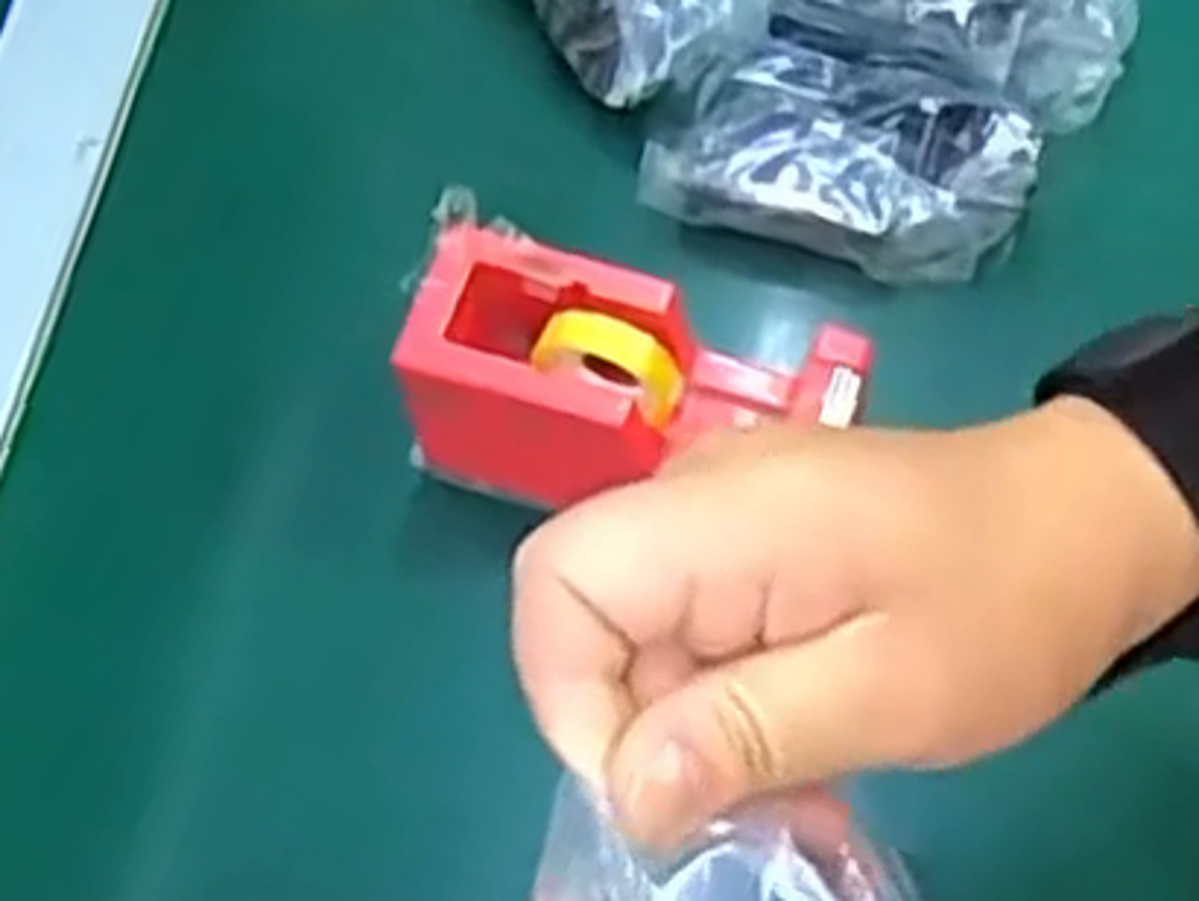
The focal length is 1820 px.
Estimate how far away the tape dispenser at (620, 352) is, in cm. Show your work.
Opposite edges: (411, 297), (853, 423)
True size ≈ 13.4 cm
Apparent size = sqrt((853 - 411)^2 + (423 - 297)^2) = 460 px
Distance from the camera = focal length * true size / apparent size = 1820 * 13.4 / 460 = 53.0 cm
